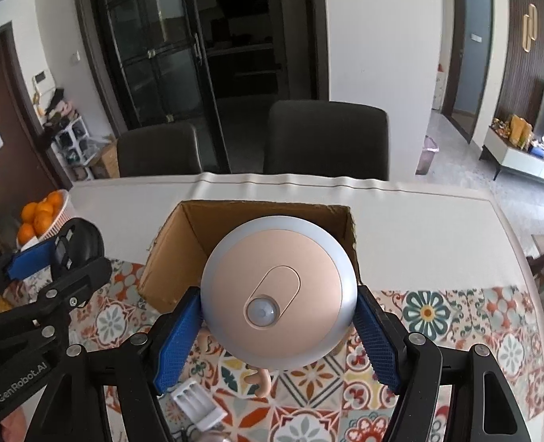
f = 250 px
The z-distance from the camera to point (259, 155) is 205.4 cm.
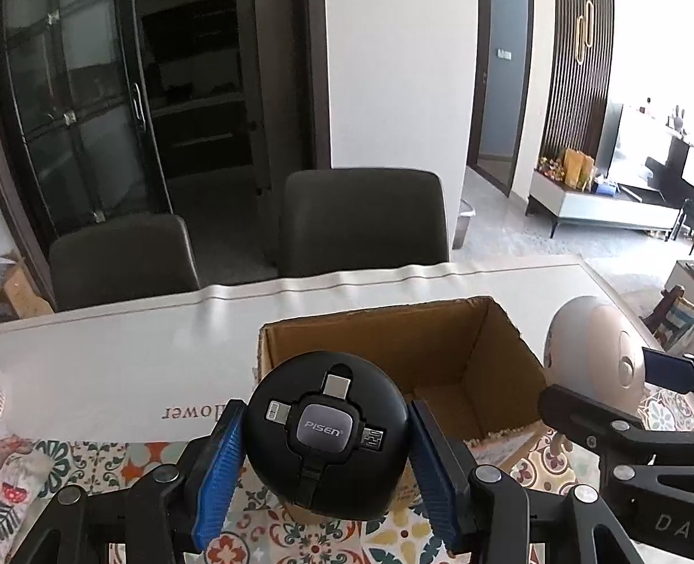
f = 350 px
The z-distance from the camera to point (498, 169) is 334.4 cm.
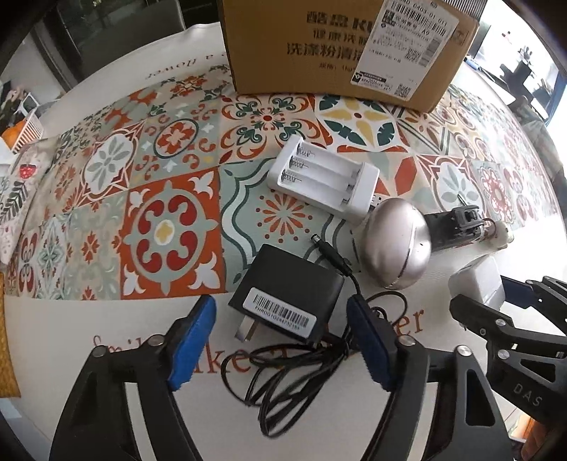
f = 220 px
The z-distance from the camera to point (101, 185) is 16.8 cm.
